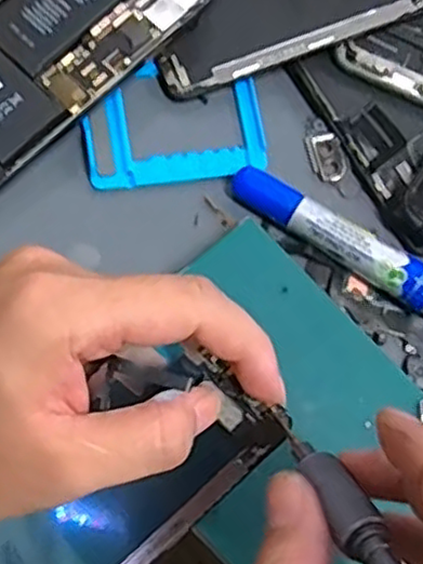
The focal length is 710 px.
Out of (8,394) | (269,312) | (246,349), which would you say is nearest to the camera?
(8,394)

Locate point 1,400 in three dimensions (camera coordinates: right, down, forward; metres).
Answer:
(-0.063, 0.035, 0.207)

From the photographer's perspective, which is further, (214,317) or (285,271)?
(285,271)

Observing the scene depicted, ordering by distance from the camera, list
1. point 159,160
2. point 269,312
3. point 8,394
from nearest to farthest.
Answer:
point 8,394
point 269,312
point 159,160

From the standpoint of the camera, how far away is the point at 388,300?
330 millimetres

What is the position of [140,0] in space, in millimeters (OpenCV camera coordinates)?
(-34, -129, 346)

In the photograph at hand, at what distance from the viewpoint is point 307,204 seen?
1.067 feet

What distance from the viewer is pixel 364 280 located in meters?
0.33

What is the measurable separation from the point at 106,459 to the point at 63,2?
0.753ft

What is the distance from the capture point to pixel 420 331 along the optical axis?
0.33m

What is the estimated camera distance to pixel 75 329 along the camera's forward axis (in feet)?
0.69

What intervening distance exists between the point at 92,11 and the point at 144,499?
8.89 inches

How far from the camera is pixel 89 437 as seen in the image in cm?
21.6

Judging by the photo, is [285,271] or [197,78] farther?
[197,78]

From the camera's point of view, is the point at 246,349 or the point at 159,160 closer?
the point at 246,349

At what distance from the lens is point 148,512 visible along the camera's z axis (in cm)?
26.6

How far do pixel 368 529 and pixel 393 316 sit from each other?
145mm

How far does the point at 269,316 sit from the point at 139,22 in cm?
15.1

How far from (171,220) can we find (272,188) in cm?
4.8

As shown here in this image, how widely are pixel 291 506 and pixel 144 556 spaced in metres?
0.09

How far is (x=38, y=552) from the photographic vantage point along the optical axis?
10.26 inches

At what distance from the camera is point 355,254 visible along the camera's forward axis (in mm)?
322

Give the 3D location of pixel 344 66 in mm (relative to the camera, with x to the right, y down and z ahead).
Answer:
(63, -101, 360)
